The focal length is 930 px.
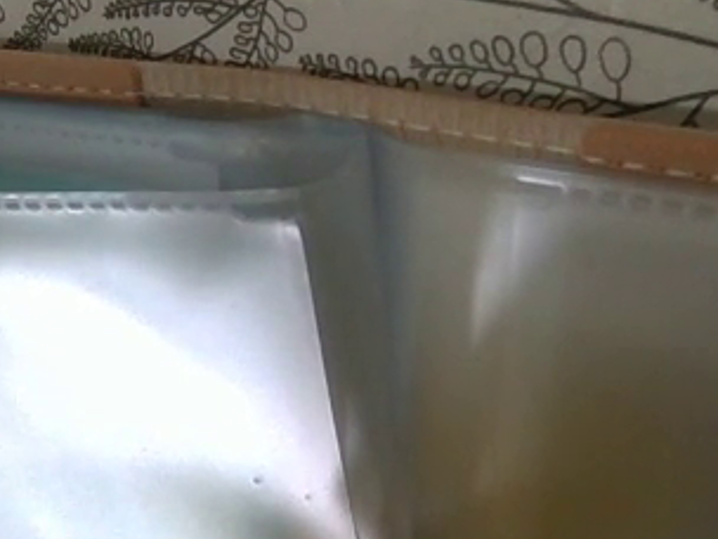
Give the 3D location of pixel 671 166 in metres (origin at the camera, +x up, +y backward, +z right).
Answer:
(0.008, -0.072, 0.024)

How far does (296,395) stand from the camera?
0.084 meters

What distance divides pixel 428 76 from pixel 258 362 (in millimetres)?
29

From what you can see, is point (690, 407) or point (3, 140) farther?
point (3, 140)

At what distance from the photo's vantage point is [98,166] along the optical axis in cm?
9.2

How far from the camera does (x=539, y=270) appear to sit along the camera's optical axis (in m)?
0.077

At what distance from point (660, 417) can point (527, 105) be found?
2.8 cm

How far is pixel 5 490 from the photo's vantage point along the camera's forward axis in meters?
0.099

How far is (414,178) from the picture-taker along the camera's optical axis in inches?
3.18

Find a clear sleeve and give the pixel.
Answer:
(107,388)

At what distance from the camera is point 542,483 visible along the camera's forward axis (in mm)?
84

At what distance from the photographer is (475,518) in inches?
3.52

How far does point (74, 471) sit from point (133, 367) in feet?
0.055

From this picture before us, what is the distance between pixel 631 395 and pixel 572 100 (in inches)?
0.97

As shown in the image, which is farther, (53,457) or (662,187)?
(53,457)

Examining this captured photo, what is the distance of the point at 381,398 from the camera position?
0.286 ft

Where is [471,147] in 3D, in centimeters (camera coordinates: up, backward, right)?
(1.0, -7.8, 0.9)
